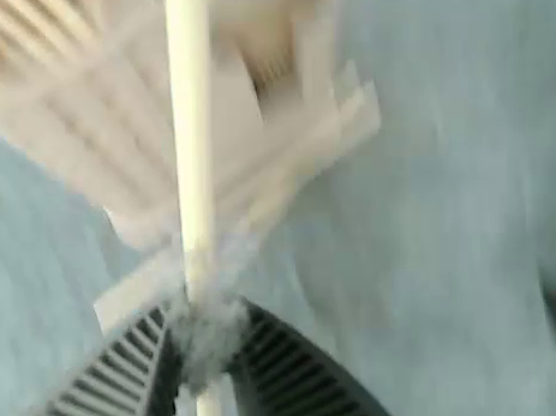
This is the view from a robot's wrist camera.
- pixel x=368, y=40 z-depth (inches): 11.1
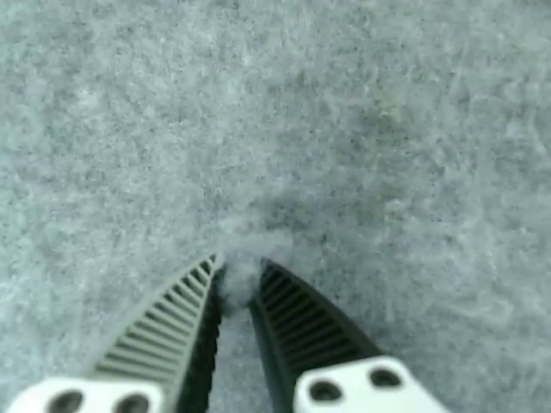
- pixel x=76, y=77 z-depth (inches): 6.0
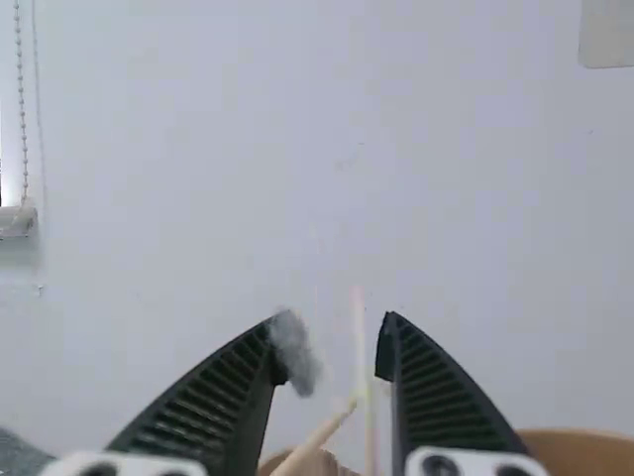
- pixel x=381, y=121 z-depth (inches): 12.7
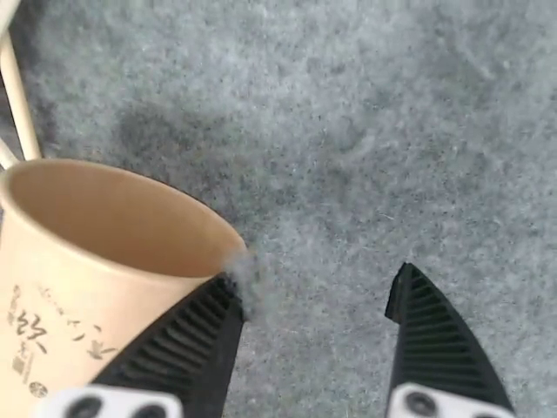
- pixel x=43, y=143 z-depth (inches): 6.1
